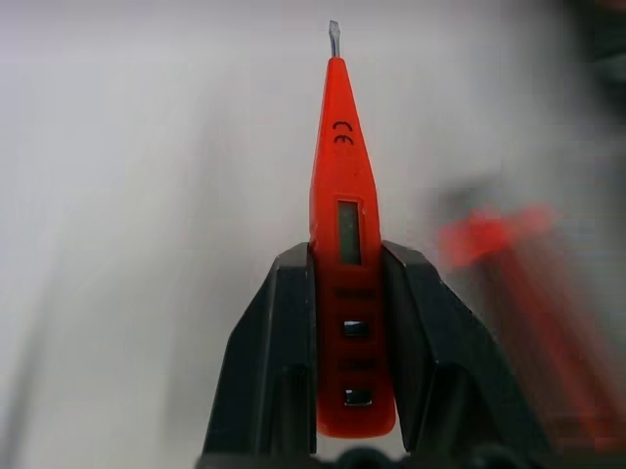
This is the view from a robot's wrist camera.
Input: From the camera's point of view, how much farther is the spot at pixel (224,234) than the spot at pixel (407,406)?
(A) 2.8 centimeters
(B) 9.2 centimeters
(C) 6.2 centimeters
(D) 4.2 centimeters
Output: C
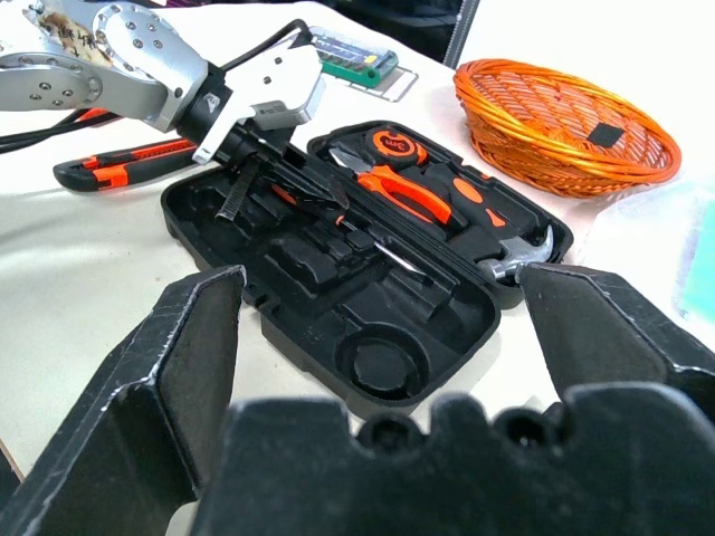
Input: From the camera's point of view, how much farther is the spot at pixel (565,104) than the orange-black utility knife at (122,163)?
(A) 11.2 centimeters
(B) 44.0 centimeters
(C) 22.2 centimeters
Output: C
